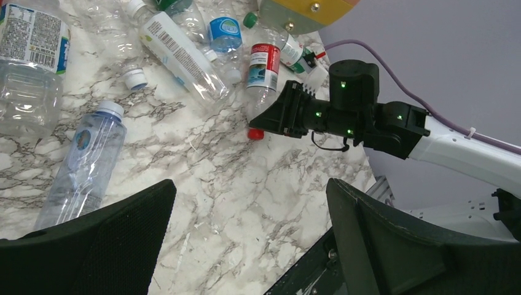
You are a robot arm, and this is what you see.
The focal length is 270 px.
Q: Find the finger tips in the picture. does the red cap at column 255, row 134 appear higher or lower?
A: Higher
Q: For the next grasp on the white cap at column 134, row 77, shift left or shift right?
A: Left
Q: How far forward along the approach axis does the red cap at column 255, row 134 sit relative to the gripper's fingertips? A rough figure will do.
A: 29 centimeters
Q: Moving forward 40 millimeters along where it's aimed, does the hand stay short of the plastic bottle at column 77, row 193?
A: Yes
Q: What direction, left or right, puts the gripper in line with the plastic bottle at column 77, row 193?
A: Left
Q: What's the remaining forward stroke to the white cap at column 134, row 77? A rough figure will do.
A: 25 centimeters
